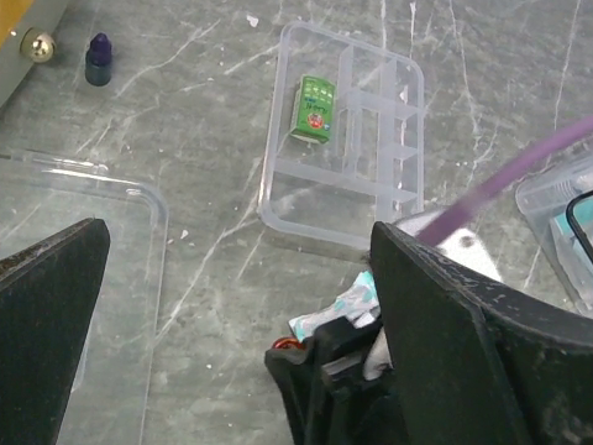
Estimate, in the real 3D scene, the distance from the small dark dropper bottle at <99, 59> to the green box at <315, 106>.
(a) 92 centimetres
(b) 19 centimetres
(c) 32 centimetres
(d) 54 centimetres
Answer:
b
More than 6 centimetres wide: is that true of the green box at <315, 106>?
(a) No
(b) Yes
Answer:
a
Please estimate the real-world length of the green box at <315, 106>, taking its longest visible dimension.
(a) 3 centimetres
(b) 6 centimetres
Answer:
b
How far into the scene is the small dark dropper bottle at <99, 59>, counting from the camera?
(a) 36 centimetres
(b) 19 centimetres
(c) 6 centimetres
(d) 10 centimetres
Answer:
a
